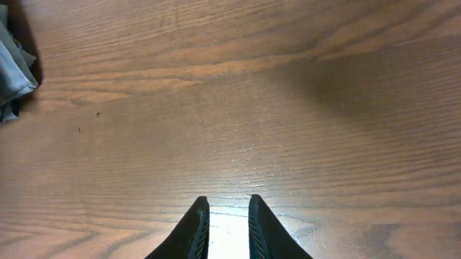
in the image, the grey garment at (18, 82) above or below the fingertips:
above
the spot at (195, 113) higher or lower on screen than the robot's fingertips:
higher
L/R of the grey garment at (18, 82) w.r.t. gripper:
left
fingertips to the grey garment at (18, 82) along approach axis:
266 mm
